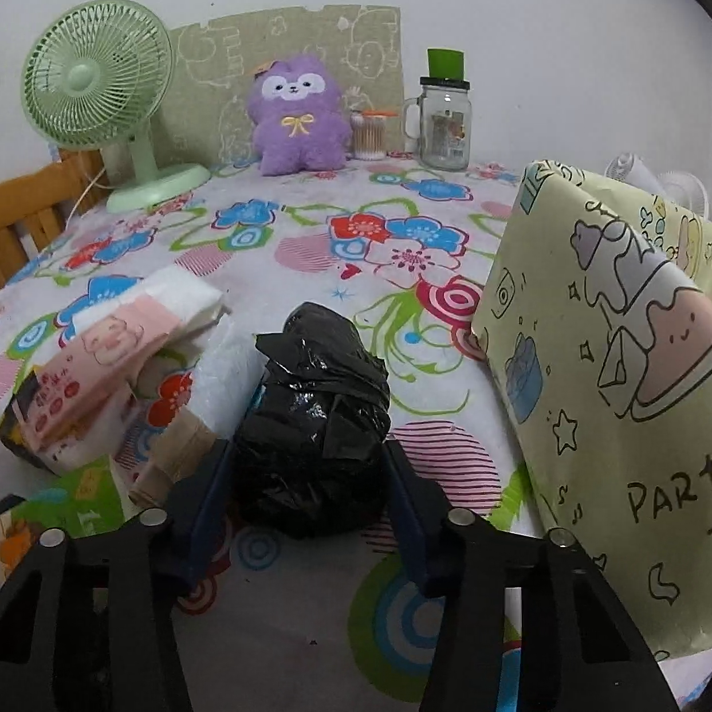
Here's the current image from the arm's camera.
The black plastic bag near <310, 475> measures 4.8 centimeters across.
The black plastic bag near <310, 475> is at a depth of 10.1 centimeters.
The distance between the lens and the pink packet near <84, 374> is 13.2 centimeters.
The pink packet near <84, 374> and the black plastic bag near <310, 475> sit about 10.6 centimeters from each other.
